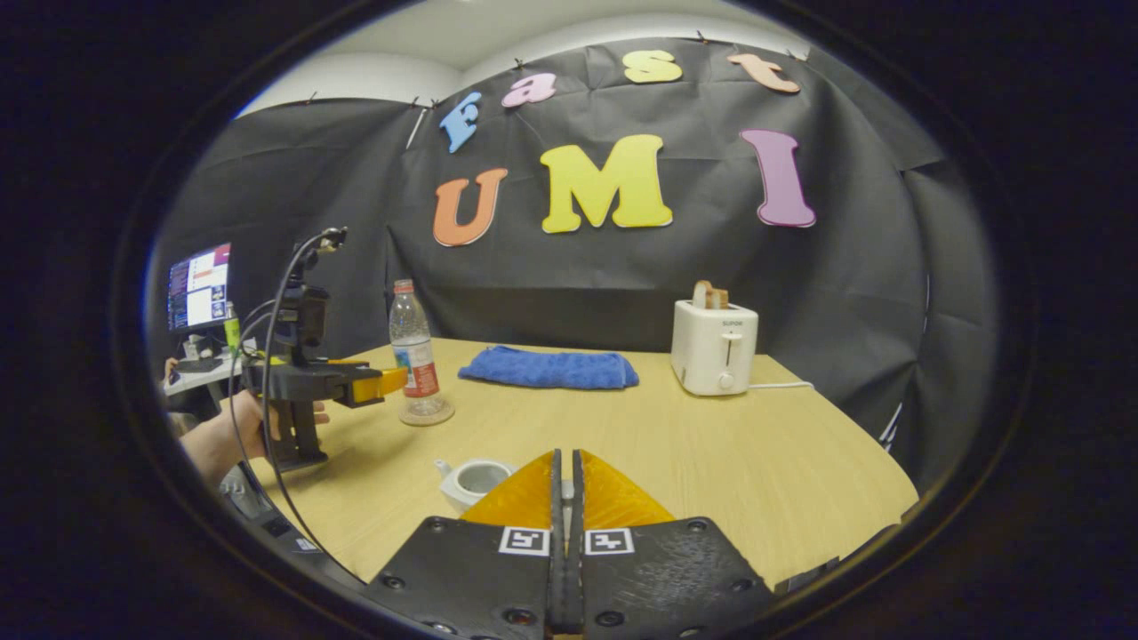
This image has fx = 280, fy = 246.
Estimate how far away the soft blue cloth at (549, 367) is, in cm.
57.4
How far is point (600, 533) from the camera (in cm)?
6.4
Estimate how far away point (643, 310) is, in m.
0.67
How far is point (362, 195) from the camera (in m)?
0.78
